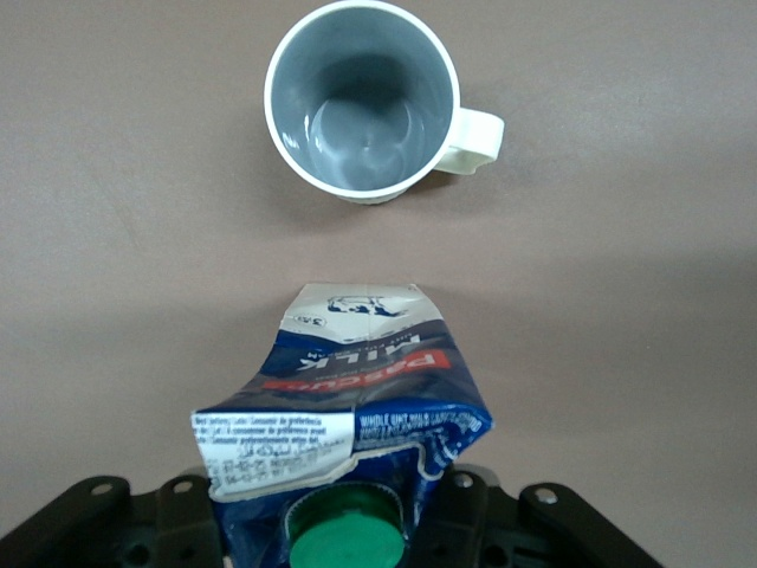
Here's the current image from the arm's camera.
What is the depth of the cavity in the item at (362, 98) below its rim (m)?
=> ~0.090 metres
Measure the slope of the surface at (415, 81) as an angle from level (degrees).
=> ~85°
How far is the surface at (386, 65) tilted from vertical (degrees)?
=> ~5°
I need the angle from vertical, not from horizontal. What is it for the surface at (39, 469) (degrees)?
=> ~90°
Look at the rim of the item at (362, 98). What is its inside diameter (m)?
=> ~0.076 metres
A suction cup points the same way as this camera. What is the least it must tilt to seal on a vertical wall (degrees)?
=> ~84°
